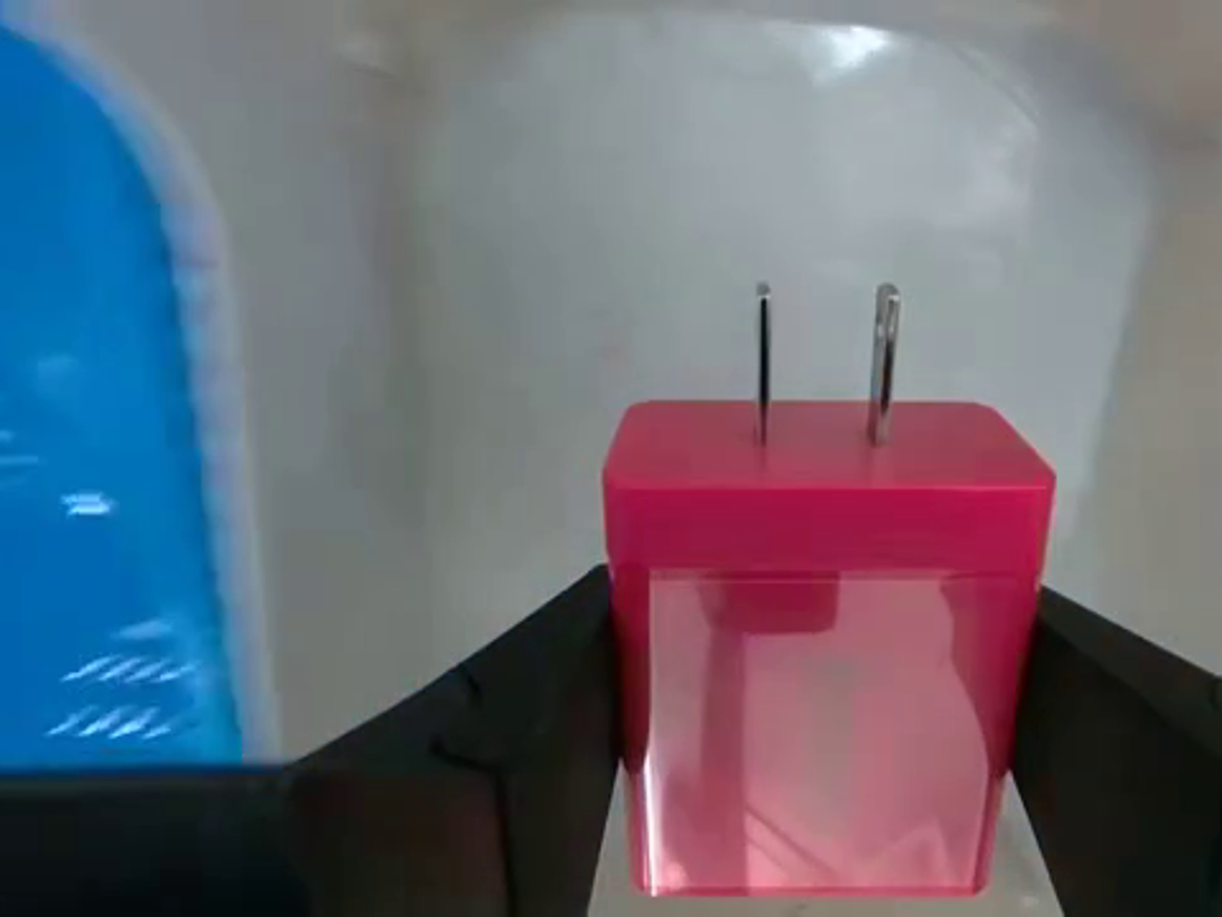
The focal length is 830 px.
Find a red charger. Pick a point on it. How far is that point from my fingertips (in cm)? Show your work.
Where the fingertips would meet: at (812, 604), depth ≈ 10.9 cm
Red charger: at (828, 546), depth ≈ 8.0 cm
Ahead = object depth - fingertip depth = 8.0 - 10.9 = -2.9 cm
Right of the fingertips ≈ -0.1 cm
Down from the fingertips ≈ -1.1 cm
Straight-line distance = √(ahead² + right² + down²) = √((-2.9)² + (-0.1)² + (-1.1)²) = 3.1 cm
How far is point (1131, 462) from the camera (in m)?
0.14
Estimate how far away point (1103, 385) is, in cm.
14.8
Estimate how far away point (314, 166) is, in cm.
10.8
